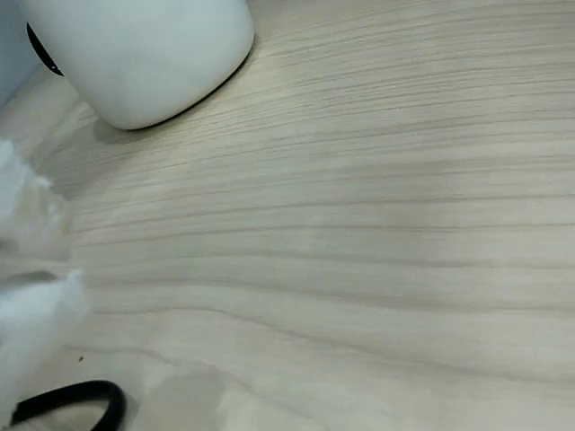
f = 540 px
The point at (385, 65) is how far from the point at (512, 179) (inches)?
1.5

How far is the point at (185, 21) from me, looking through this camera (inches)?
3.8

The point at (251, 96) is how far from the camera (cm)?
10.4

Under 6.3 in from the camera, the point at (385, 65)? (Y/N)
Y.

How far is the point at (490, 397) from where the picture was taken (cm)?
4.5

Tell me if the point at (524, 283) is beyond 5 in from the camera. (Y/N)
N.

